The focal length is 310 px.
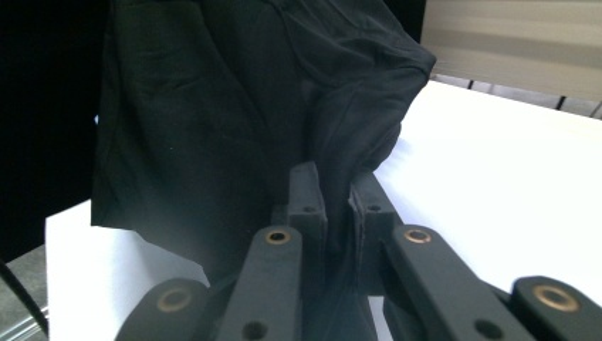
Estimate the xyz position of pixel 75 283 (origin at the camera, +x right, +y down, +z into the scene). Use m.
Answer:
(-0.199, 0.100, 0.271)

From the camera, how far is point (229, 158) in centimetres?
15.7

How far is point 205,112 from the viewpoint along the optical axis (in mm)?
162

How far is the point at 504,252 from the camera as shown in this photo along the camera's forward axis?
236 millimetres

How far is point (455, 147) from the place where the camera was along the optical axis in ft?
1.144

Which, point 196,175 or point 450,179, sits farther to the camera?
point 450,179

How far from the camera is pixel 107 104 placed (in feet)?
0.564

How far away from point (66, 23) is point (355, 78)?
1.057 meters

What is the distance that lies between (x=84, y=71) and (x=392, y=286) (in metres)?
1.131

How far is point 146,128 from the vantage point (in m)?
0.163

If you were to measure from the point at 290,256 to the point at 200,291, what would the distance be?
0.73 inches

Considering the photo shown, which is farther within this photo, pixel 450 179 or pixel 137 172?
pixel 450 179

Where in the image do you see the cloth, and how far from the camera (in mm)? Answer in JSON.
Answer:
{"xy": [234, 107], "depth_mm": 161}

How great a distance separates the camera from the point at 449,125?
385 mm

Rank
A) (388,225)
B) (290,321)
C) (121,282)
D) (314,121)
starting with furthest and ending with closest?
(121,282), (314,121), (388,225), (290,321)

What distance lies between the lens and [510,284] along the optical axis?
0.215 meters

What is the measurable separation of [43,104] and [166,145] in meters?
1.022

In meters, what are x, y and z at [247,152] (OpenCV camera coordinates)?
(-0.026, -0.009, 0.155)
